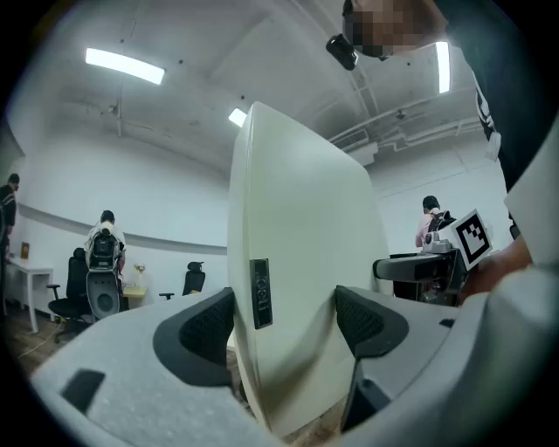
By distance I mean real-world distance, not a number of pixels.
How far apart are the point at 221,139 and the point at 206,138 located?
0.927ft

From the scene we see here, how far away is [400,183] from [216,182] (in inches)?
139.94

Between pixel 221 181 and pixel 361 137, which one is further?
pixel 221 181

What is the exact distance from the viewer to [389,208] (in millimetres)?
2035

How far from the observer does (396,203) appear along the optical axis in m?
1.95

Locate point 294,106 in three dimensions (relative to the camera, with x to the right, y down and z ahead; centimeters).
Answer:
(21.0, -191.2, 174.2)

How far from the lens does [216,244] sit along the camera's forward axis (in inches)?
86.79

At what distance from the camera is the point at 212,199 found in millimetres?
2324

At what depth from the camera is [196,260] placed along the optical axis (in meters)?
1.95

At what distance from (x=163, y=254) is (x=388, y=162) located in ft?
14.26

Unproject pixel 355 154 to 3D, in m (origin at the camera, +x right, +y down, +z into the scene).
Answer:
(1.328, -1.233, 2.036)

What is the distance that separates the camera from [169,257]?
164.7 cm

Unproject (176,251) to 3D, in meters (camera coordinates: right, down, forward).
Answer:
(-1.665, 0.439, 1.750)

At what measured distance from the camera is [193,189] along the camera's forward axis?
2.08 metres

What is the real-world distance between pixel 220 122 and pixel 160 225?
6.151 feet

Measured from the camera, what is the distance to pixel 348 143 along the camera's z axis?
6.210 feet

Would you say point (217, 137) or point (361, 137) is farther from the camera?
point (217, 137)

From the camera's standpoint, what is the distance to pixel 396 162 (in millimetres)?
1975

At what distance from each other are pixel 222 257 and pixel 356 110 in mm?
3529

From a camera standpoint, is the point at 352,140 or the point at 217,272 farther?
the point at 217,272

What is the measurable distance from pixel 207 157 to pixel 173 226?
4.542ft
